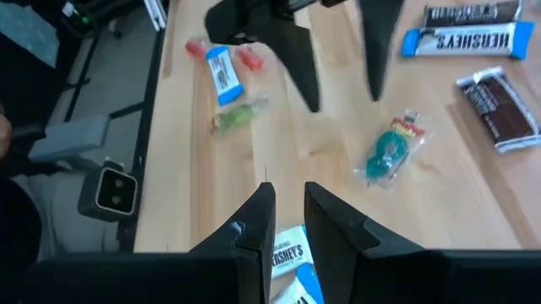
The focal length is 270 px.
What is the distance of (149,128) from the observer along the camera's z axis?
35.8 cm

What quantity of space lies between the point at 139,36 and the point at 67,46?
0.666m

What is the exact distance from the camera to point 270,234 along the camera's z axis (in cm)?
7.4

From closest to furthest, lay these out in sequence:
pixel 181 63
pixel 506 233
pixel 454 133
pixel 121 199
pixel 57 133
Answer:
1. pixel 506 233
2. pixel 454 133
3. pixel 121 199
4. pixel 181 63
5. pixel 57 133

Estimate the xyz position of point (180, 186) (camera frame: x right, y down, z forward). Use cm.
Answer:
(-9.6, 4.0, 29.7)

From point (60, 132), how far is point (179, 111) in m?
0.587

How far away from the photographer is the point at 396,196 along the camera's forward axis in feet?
0.698

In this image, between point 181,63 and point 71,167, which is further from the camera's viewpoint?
point 71,167

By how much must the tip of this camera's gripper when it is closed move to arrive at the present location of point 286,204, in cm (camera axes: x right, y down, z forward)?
(0.5, 3.0, 13.4)

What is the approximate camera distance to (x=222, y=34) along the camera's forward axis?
0.214 m

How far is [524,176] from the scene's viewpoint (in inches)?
7.41

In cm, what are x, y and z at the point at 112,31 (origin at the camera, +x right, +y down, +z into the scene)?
(-146.3, -109.5, 254.1)

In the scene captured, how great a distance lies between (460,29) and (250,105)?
212mm

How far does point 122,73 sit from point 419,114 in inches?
91.12

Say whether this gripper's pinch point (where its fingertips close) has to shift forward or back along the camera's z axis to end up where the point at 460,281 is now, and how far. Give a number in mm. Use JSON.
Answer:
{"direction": "back", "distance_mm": 74}

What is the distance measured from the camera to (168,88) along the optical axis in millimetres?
384

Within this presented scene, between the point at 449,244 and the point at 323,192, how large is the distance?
0.486ft

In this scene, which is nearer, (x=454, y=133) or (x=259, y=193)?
(x=259, y=193)

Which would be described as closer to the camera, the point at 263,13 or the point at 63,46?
the point at 263,13

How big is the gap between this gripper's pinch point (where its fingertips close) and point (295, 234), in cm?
12.1

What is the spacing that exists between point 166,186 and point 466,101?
29.7cm

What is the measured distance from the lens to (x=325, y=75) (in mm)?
292

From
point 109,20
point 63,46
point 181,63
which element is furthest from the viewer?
point 63,46

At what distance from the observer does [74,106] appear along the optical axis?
7.015ft

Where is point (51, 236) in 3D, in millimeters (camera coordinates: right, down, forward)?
(-510, 204, 638)

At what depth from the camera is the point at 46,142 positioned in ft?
2.424

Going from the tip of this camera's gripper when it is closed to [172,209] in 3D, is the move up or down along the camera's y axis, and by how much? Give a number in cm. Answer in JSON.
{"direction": "down", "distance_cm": 4.4}
